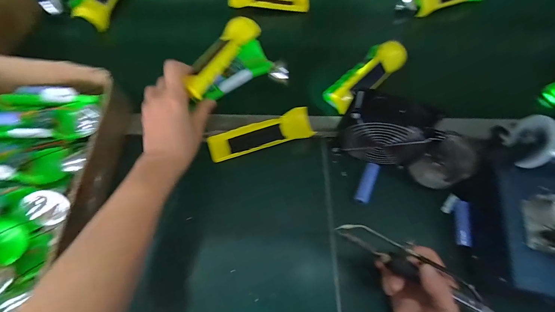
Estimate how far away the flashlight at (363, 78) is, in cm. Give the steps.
Endpoints: (329, 104), (402, 44)
Actual size ≈ 16.5 cm
Size in pixels = √((402 - 329)² + (104 - 44)²) = 94 px
Focal length ≈ 260 px
Depth = focal length × actual size / size in pixels = 260 × 16.5 / 94 = 45.6 cm
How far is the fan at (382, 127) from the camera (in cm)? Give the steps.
Endpoints: (337, 132), (442, 132)
Actual size ≈ 14.7 cm
Size in pixels = 442 - 337 = 105 px
Depth = focal length × actual size / size in pixels = 260 × 14.7 / 105 = 36.4 cm
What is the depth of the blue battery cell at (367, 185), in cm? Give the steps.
Endpoints: (373, 163), (360, 202)
Actual size ≈ 6.4 cm
Size in pixels = √((373 - 360)² + (202 - 163)²) = 41 px
Depth = focal length × actual size / size in pixels = 260 × 6.4 / 41 = 40.6 cm
